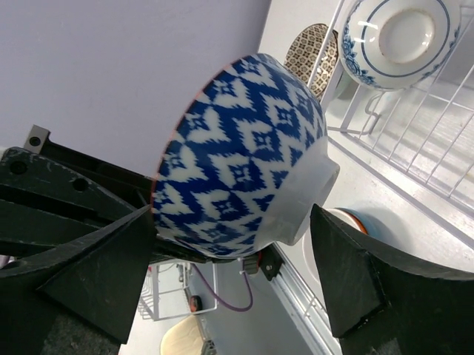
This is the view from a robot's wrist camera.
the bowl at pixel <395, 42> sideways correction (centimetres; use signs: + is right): 15
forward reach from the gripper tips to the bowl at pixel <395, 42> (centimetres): 19
